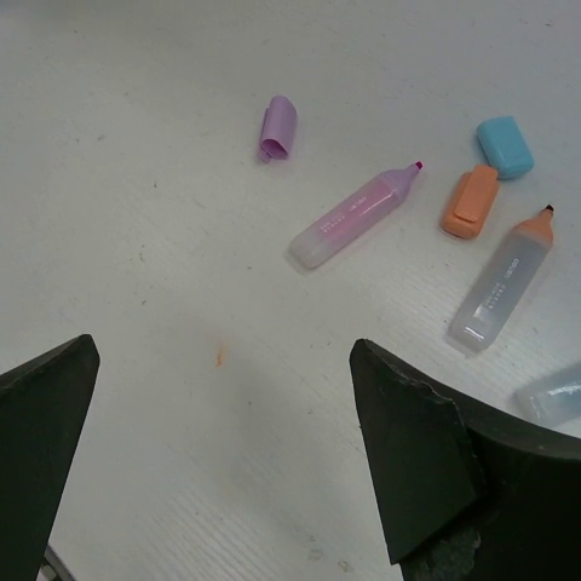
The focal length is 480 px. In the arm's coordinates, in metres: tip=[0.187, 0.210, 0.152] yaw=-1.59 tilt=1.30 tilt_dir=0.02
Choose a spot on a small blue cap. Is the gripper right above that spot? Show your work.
Small blue cap: pixel (501, 139)
Going straight down, the gripper lands at: (265, 420)
Offset right in the image ≈ 0.155 m
Offset up in the image ≈ 0.167 m
Image right, in the arm's axes = (cos(yaw), sin(yaw)) = (cos(-1.59), sin(-1.59)) = (-0.019, -1.000)
Image up, in the arm's axes = (-sin(yaw), cos(yaw)) = (1.000, -0.019)
Move = offset right × image right + offset up × image up = 0.155 × (-0.019, -1.000) + 0.167 × (1.000, -0.019) = (0.164, -0.158) m
New position = tip + move = (0.187, 0.210) + (0.164, -0.158) = (0.351, 0.052) m
Distance to move = √(0.164² + (-0.158)²) = 0.228 m
Lined up (within 0.02 m)? 0.228 ≥ 0.02, so no
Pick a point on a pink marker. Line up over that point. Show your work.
Pink marker: pixel (385, 193)
Going straight down, the gripper lands at: (265, 420)
Offset right in the image ≈ 0.080 m
Offset up in the image ≈ 0.137 m
Image right, in the arm's axes = (cos(yaw), sin(yaw)) = (cos(-1.59), sin(-1.59)) = (-0.019, -1.000)
Image up, in the arm's axes = (-sin(yaw), cos(yaw)) = (1.000, -0.019)
Move = offset right × image right + offset up × image up = 0.080 × (-0.019, -1.000) + 0.137 × (1.000, -0.019) = (0.135, -0.083) m
New position = tip + move = (0.187, 0.210) + (0.135, -0.083) = (0.322, 0.127) m
Distance to move = √(0.135² + (-0.083)²) = 0.158 m
Lined up before the move (within 0.02 m)? 0.158 ≥ 0.02, so no
